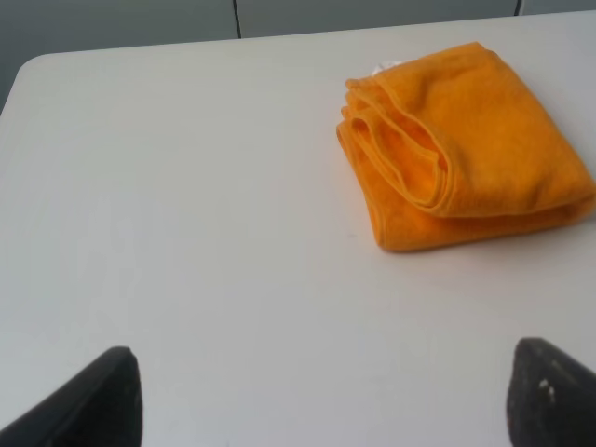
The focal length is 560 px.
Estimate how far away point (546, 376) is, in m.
0.10
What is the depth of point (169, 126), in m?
0.57
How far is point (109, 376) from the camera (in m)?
0.10
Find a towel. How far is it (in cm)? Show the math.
Pixel: (466, 143)
Edges: (359, 183), (553, 122)
Apparent span = √((553 - 359)² + (183 - 122)²) = 203 px
True span ≈ 16.6 cm
Distance from the camera = focal length · true span / apparent span = 560 · 16.6 / 203 = 45.8 cm
